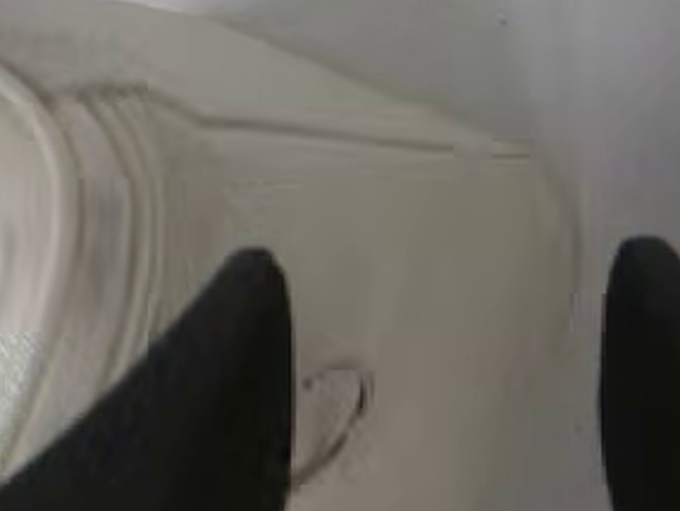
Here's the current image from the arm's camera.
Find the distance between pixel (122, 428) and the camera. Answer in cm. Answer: Roughly 8.9 centimeters.
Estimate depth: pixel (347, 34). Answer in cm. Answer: Roughly 31.3 centimeters.
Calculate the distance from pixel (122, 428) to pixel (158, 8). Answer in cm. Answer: Roughly 26.6 centimeters.
